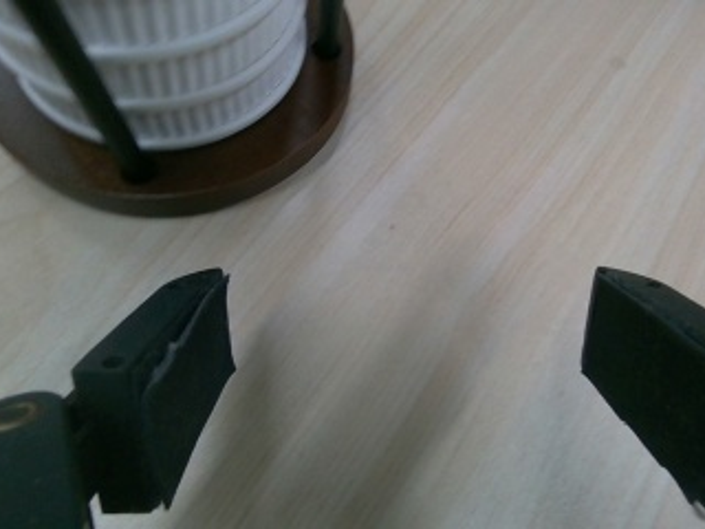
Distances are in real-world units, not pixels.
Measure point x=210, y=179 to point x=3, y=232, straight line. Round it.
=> 5 cm
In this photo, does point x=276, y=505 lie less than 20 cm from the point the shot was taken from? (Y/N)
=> Y
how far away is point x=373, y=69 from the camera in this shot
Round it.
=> 16 cm
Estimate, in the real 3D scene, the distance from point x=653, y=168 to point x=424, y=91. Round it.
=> 8 cm
